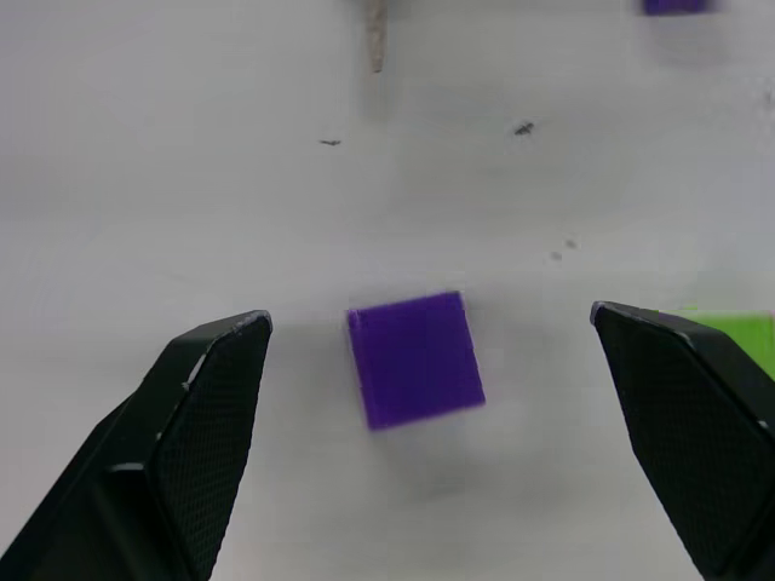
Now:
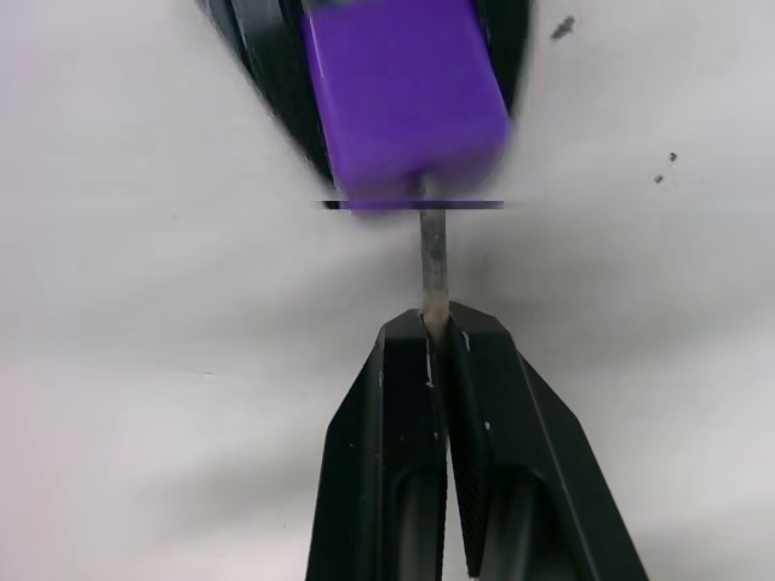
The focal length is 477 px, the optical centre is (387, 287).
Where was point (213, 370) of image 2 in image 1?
[203, 278]
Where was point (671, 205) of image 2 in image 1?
[570, 271]
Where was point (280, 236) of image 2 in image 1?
[285, 198]
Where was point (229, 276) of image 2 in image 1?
[238, 214]
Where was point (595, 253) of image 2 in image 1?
[505, 286]
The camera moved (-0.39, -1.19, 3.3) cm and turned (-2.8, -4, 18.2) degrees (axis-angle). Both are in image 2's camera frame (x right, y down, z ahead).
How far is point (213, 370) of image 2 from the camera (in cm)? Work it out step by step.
In image 1: (203, 278)
Lens distortion: small
With the camera's turn undone = (203, 278) rotated by (2.8, 4, -18.2) degrees = (242, 307)
Disparity in y = 307 - 370 = -63 px
Pixels from centre = 307 - 287 = 20 px
Depth = (focal length * move down - pixels from centre * move ahead) / disparity = (477 * (-1.19) - 20 * 3.3) / (-63) = (-567.63 - 66) / (-63) = -633.63 / (-63) = 10.1 cm
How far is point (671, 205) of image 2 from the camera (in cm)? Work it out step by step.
In image 1: (570, 271)
Lens distortion: small
With the camera's turn undone = (570, 271) rotated by (2.8, 4, -18.2) degrees = (591, 183)
Disparity in x = 591 - 671 = -80 px
Pixels from centre = 591 - 387 = 204 px
Depth = (focal length * move right - pixels from centre * move ahead) / disparity = (477 * (-0.39) - 204 * 3.3) / (-80) = (-186.03 - 673.2) / (-80) = -859.23 / (-80) = 10.7 cm
